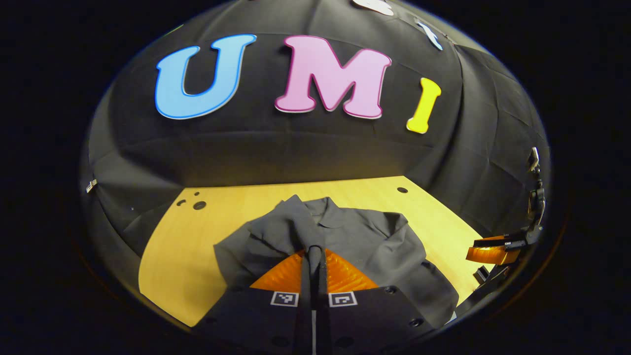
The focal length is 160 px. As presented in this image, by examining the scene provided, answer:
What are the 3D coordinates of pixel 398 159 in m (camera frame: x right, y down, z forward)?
(0.384, -0.108, 0.656)

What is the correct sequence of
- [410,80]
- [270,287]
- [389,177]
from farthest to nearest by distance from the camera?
1. [389,177]
2. [410,80]
3. [270,287]

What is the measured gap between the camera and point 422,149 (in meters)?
0.642

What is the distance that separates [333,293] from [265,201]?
0.502 m

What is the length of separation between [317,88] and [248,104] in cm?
20.4

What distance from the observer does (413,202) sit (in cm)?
57.6

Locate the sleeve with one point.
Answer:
(291, 222)

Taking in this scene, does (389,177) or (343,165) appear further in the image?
(389,177)

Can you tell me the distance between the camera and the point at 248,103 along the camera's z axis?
0.367 meters

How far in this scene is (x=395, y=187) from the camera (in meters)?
0.672

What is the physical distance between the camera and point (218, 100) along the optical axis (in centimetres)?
32.6

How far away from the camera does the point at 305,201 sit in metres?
0.529

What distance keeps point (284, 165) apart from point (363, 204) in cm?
33.2

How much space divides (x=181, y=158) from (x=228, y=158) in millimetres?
197

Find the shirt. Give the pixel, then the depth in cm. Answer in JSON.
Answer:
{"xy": [394, 246], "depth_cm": 34.6}

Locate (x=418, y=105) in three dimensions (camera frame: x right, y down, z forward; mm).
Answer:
(426, -349, 477)

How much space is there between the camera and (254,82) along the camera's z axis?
331mm

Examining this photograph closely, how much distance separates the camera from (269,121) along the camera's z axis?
0.424 metres

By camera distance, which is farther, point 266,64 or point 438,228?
point 438,228
